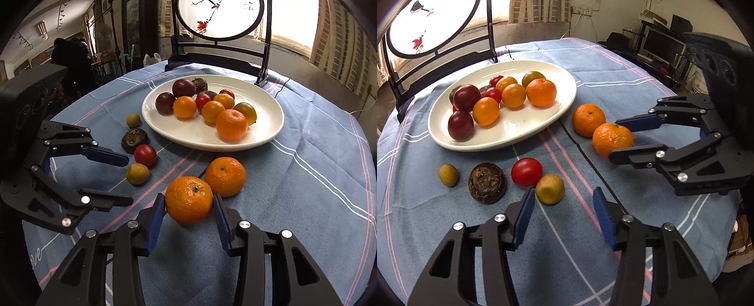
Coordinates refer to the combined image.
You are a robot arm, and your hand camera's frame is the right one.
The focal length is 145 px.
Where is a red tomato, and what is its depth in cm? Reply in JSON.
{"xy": [527, 172], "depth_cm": 12.7}
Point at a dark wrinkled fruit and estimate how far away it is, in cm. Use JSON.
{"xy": [487, 182], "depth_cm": 12.3}
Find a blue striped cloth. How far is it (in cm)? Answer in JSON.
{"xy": [647, 94], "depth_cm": 28.5}
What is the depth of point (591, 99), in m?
0.239
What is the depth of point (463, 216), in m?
0.113
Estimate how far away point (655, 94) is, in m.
0.286
